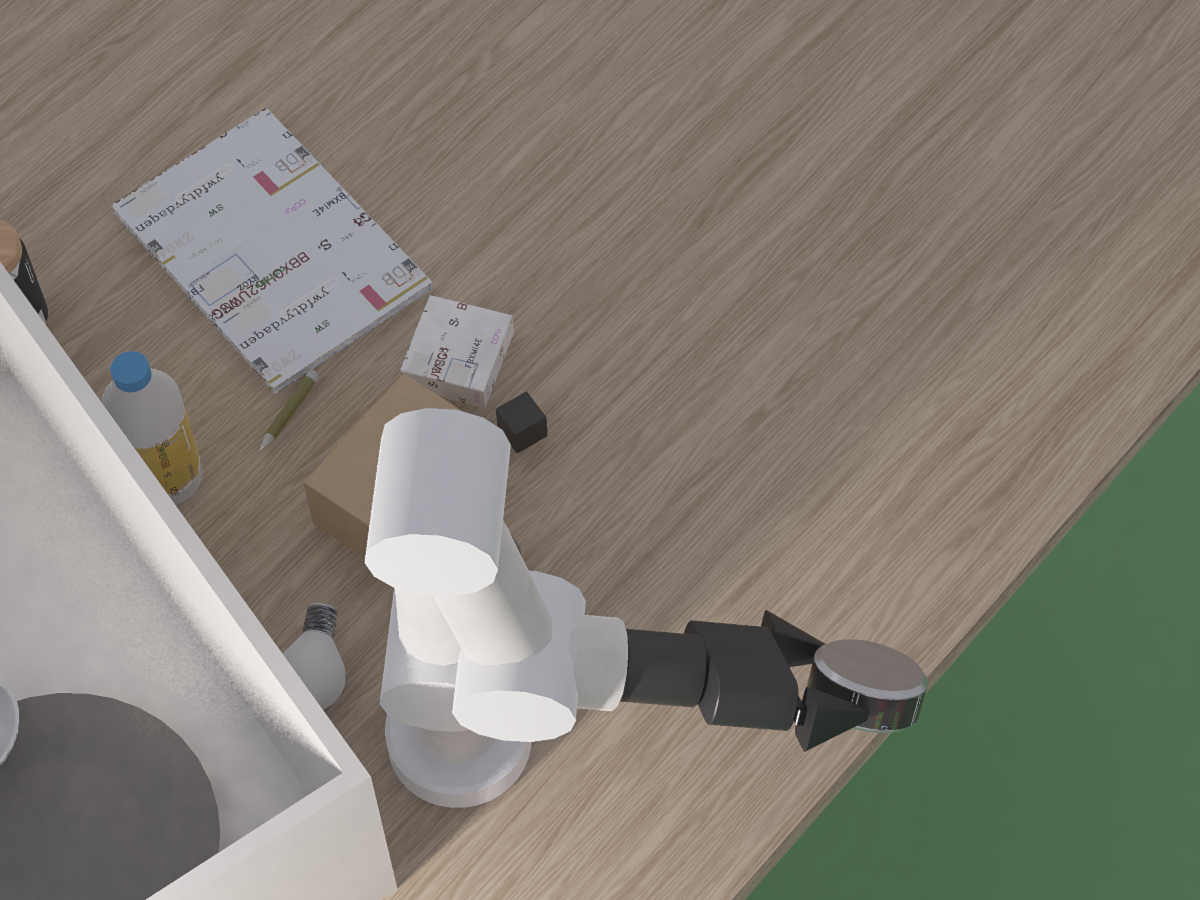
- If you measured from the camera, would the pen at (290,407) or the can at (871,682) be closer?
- The closer one is the can.
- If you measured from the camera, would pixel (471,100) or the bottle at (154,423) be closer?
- The closer one is the bottle at (154,423).
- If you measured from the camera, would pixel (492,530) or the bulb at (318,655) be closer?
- The closer one is pixel (492,530).
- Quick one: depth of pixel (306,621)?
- Maybe 6.6 feet.
